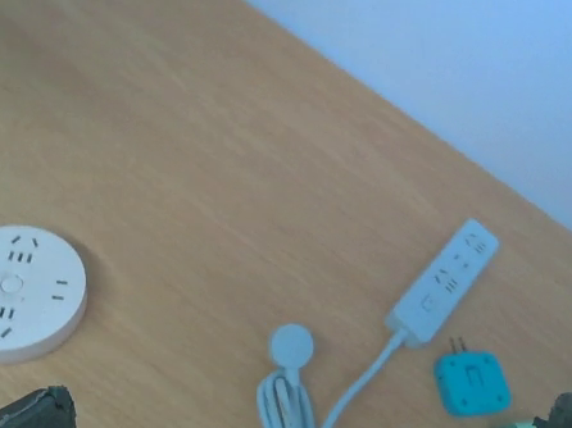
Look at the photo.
Query: Could you figure out which of the socket located at (x=437, y=291) and the white adapter located at (x=7, y=291) is farther away? Tell me briefly.
Result: It's the socket.
Query: How much is the width of the socket located at (x=437, y=291) in cm? Tell me briefly.
Result: That'd be about 4.6 centimeters.
Query: What's the camera's distance to the blue plug in cm? Tell me briefly.
Result: It's about 45.5 centimeters away.
